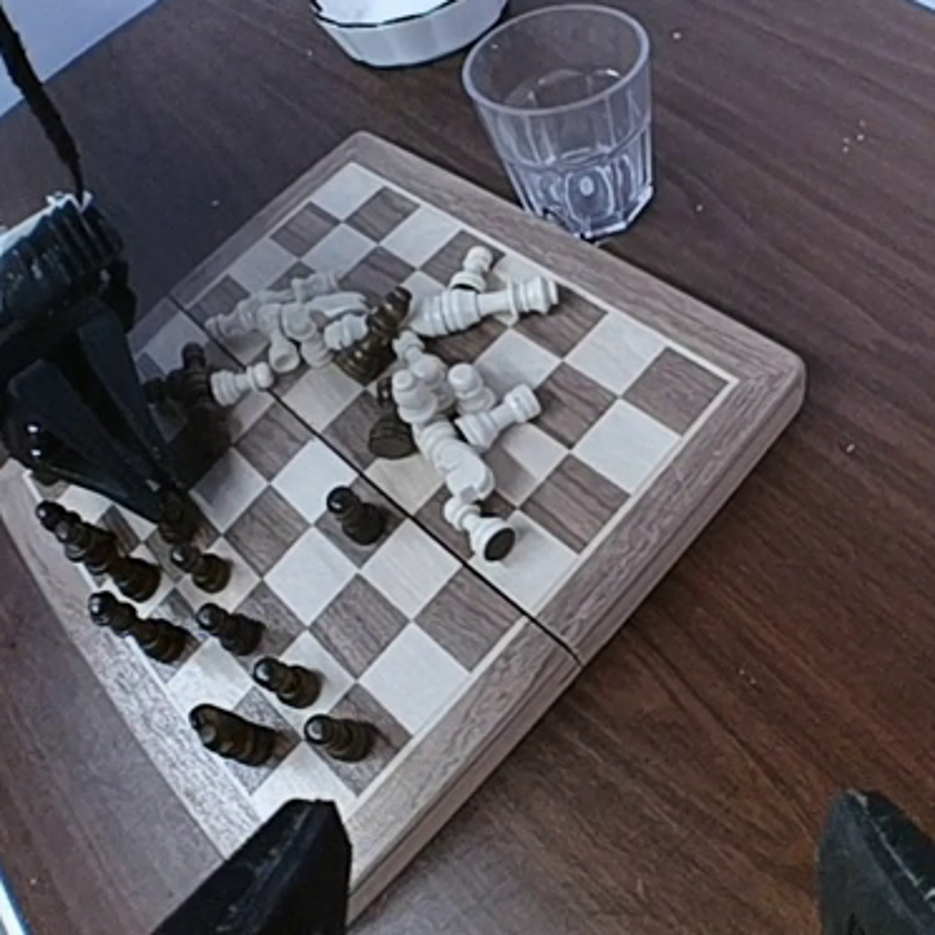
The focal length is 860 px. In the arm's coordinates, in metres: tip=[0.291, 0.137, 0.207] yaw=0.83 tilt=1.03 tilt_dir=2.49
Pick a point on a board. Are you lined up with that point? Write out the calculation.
Board: at (443, 647)
Spot straight below the gripper: (676, 888)
Offset right in the image: about -0.076 m
Offset up in the image: about 0.083 m
Image right, in the arm's axes = (cos(yaw), sin(yaw)) = (cos(0.83), sin(0.83)) = (0.675, 0.738)
Image up, in the arm's axes = (-sin(yaw), cos(yaw)) = (-0.738, 0.675)
Move = offset right * image right + offset up * image up = -0.076 * (0.675, 0.738) + 0.083 * (-0.738, 0.675) = (-0.113, 0.000) m
New position = tip + move = (0.291, 0.137) + (-0.113, 0.000) = (0.178, 0.137) m
Distance to move = sqrt((-0.113)^2 + 0.000^2) = 0.113 m
Lined up (within 0.02 m)? 0.113 >= 0.02, so no
